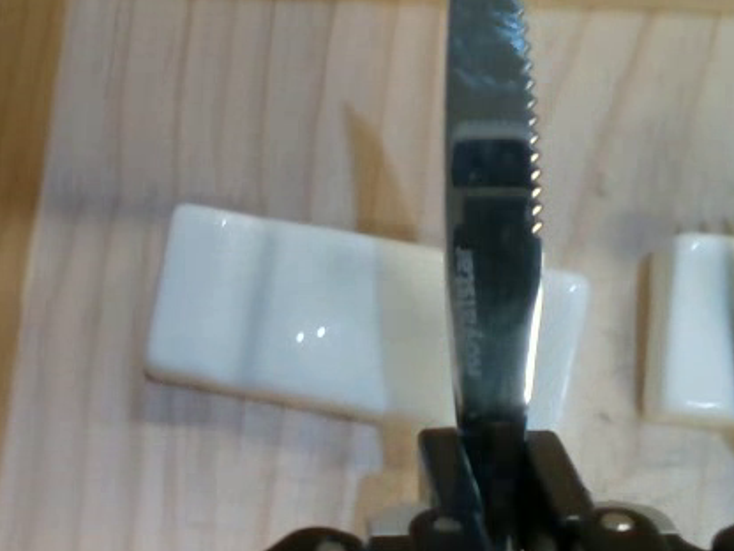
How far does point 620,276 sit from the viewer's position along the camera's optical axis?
0.277 m

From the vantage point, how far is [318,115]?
11.52 inches

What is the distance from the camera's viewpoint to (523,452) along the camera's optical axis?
0.174 meters

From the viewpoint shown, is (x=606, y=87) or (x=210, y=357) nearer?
(x=210, y=357)

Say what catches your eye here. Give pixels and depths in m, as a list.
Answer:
- serrated table knife (493, 203): 0.166 m

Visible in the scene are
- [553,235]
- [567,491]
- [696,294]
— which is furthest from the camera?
[553,235]

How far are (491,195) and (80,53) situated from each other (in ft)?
0.577

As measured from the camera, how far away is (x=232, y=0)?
0.302 m

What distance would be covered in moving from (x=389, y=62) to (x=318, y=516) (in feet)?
0.405

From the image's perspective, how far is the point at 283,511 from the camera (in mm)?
268

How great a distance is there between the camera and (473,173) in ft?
0.542

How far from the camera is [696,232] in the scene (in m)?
0.279

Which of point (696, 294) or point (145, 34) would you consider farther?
point (145, 34)

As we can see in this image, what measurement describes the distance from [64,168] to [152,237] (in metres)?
0.033

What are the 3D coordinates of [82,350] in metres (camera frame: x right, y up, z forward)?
(-0.076, -0.020, 0.281)

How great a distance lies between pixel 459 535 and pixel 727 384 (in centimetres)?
13.5

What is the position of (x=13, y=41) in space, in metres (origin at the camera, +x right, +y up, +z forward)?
(-0.101, 0.067, 0.303)

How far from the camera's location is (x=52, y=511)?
0.271 m
